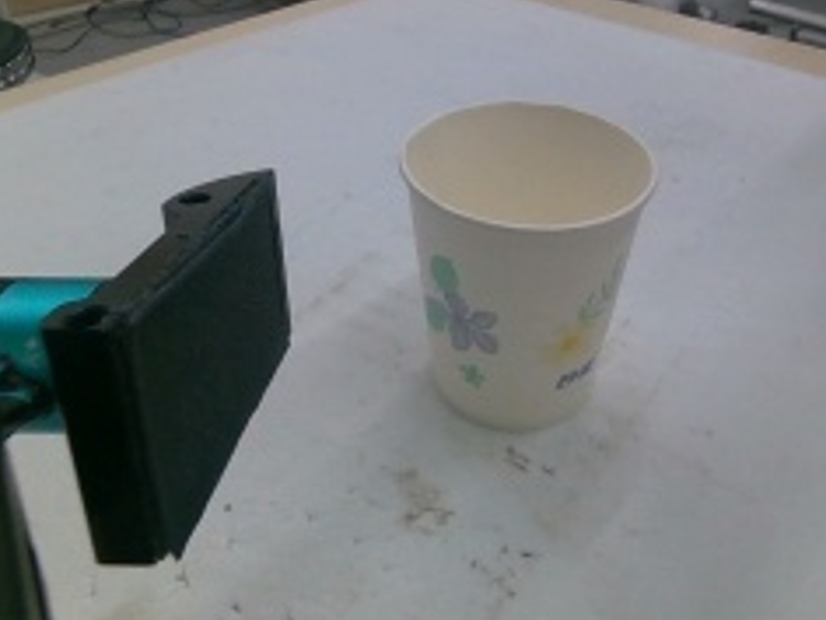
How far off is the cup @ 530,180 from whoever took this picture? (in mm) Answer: 247 mm.
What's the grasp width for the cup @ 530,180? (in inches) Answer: 2.3 in.
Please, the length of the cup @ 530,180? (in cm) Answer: 9.7 cm.
